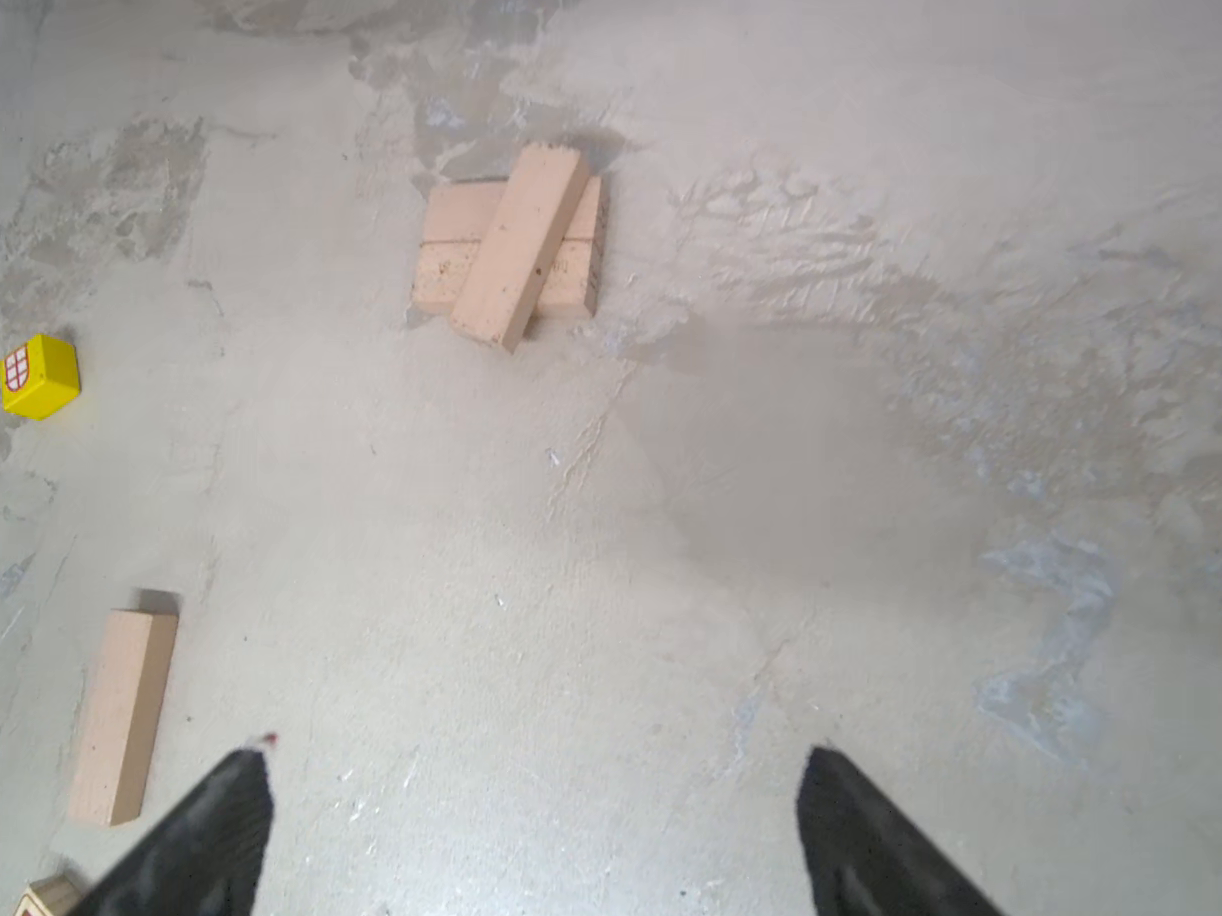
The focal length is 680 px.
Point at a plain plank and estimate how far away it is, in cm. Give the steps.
Position in the image: (127, 717)
Opposite edges: (84, 701), (159, 716)
Apparent size = √((159 − 84)² + (716 − 701)²) = 76 px
Real size ≈ 3.2 cm
Distance = focal length × real size / apparent size = 680 × 3.2 / 76 = 28.6 cm
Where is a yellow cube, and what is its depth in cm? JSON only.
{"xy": [39, 377], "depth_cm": 33.1}
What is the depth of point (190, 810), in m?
0.080
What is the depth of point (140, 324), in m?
0.346
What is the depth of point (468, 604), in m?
0.253
